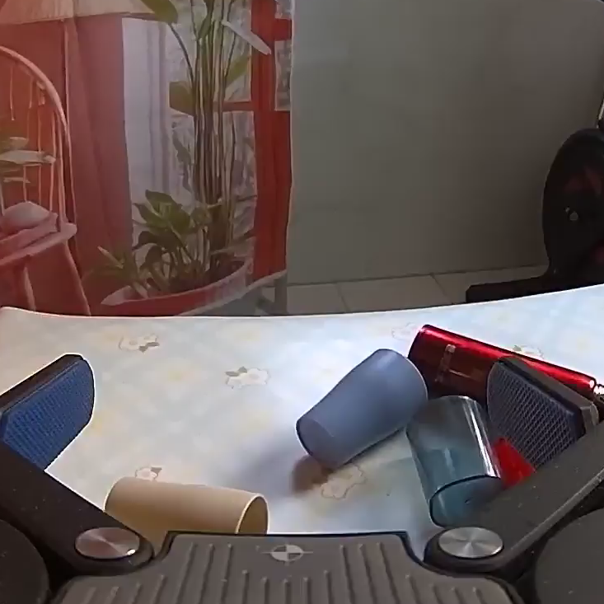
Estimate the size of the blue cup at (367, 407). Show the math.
Actual size ≈ 11.8 cm
Edges: (312, 457), (414, 365)
Apparent size = √((414 - 312)² + (457 - 365)²) = 137 px
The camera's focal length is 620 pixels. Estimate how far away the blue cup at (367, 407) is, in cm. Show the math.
Depth = focal length · actual size / apparent size = 620 · 11.8 / 137 = 53.4 cm
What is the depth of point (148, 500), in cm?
38.5
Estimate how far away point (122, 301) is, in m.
1.149
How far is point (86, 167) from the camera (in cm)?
101.4
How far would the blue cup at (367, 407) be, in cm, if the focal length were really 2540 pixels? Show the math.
Depth = focal length · actual size / apparent size = 2540 · 11.8 / 137 = 218.8 cm
